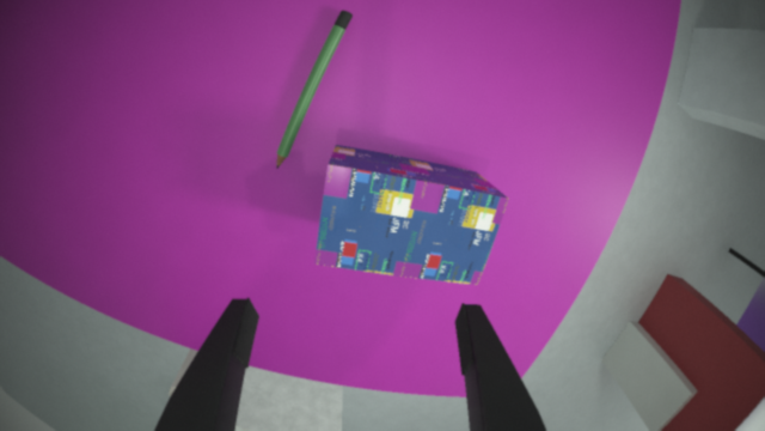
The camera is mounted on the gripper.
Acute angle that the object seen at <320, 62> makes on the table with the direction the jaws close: 65 degrees
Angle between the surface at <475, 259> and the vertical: 90 degrees
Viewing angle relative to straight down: 23 degrees
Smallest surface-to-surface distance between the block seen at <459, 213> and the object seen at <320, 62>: 3.2 centimetres
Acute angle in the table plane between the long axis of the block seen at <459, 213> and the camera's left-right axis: 11 degrees
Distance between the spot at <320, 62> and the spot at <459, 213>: 15.0 centimetres
